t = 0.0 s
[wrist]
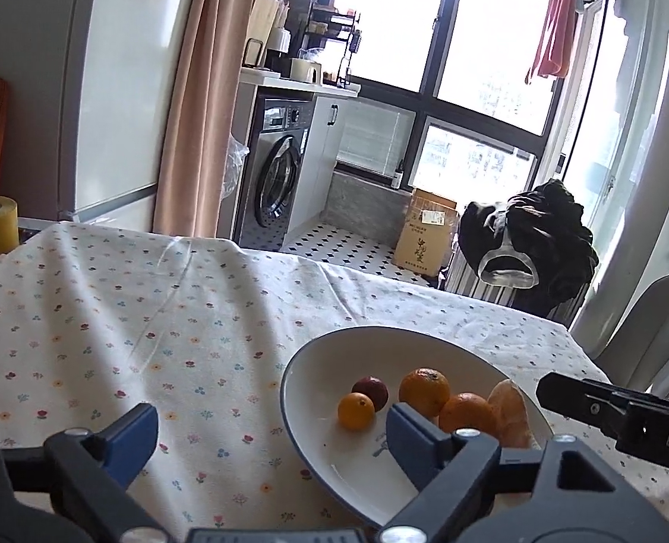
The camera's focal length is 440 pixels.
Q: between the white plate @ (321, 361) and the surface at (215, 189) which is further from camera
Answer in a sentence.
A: The surface at (215, 189), it's more distant.
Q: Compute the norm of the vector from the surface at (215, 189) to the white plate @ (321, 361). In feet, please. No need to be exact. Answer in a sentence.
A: It's about 4 ft.
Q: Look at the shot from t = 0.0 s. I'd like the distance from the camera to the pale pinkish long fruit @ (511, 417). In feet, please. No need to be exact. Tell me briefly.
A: 1 ft, roughly.
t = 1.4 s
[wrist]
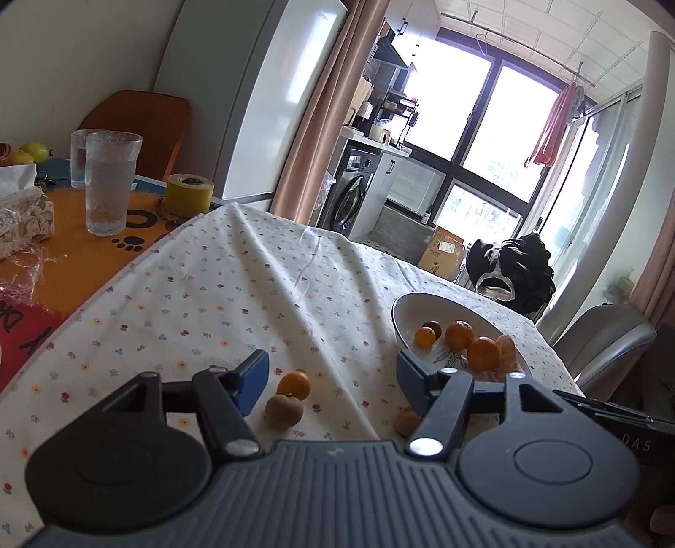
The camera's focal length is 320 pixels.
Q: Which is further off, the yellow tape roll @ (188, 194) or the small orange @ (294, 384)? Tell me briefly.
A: The yellow tape roll.
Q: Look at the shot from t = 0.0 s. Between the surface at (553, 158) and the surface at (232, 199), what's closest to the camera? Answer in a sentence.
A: Pretty sure it's the surface at (232, 199).
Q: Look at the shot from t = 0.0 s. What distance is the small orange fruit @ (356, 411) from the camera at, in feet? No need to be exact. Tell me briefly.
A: Roughly 1 ft.
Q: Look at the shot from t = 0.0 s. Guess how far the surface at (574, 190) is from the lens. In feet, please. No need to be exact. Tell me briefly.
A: Depth: 6 ft.
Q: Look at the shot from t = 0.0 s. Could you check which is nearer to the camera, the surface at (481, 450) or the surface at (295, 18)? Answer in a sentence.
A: The nearer one is the surface at (481, 450).
